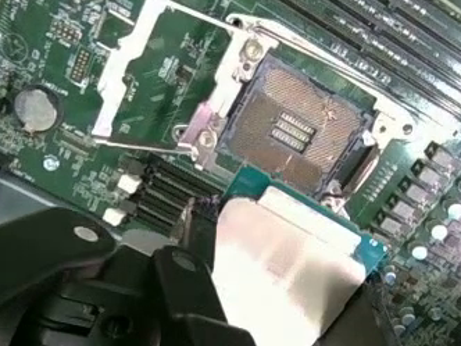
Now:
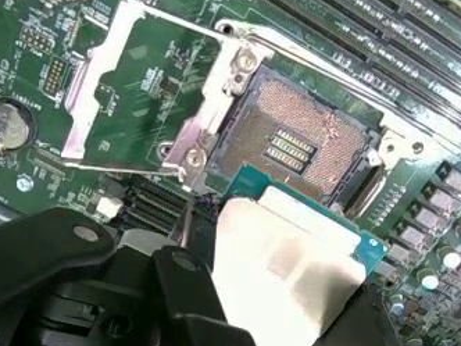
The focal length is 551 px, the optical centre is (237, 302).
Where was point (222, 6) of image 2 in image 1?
[232, 1]
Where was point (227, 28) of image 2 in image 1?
[236, 21]
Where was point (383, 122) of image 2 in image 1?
[376, 106]
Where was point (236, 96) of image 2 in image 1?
[244, 82]
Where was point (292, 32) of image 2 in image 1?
[294, 25]
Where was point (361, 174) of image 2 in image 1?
[357, 153]
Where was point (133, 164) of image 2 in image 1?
[152, 144]
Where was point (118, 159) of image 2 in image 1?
[138, 139]
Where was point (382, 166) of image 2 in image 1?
[375, 145]
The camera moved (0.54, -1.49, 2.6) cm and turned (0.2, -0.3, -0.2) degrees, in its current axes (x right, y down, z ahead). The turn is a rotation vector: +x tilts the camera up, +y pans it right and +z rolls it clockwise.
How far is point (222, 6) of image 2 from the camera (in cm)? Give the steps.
In image 1: (232, 1)
Lens distortion: small
With the camera's turn undone = (232, 1) rotated by (-0.2, 0.3, 0.2) degrees = (236, 3)
Shift in x = 236 − 222 = 14 px
Pixels from centre = 236 − 237 = -1 px
Depth = (focal length × move right − pixels from centre × move ahead) / shift = (551 × 0.54 − (-1) × 2.6) / 14 = (297.54 − (-2.6)) / 14 = 300.14 / 14 = 21.4 cm
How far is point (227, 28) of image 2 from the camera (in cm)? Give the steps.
In image 1: (236, 21)
Lens distortion: small
With the camera's turn undone = (236, 21) rotated by (-0.2, 0.3, 0.2) degrees = (240, 23)
Shift in x = 240 − 227 = 13 px
Pixels from centre = 240 − 237 = 3 px
Depth = (focal length × move right − pixels from centre × move ahead) / shift = (551 × 0.54 − 3 × 2.6) / 13 = (297.54 − 7.8) / 13 = 289.74 / 13 = 22.3 cm
